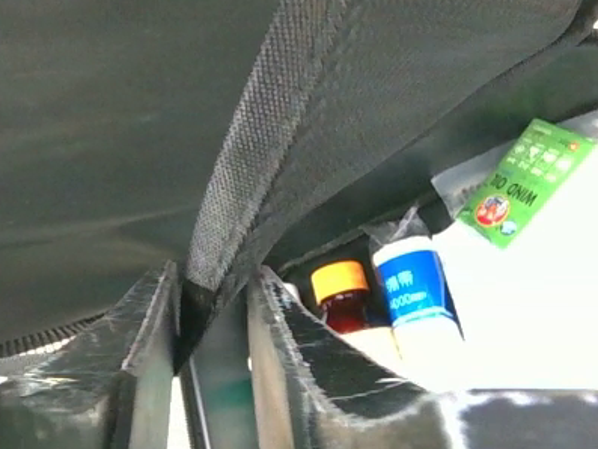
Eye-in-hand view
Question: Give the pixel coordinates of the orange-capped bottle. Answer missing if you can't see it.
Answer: (342, 285)

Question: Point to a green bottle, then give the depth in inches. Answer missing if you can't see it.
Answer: missing

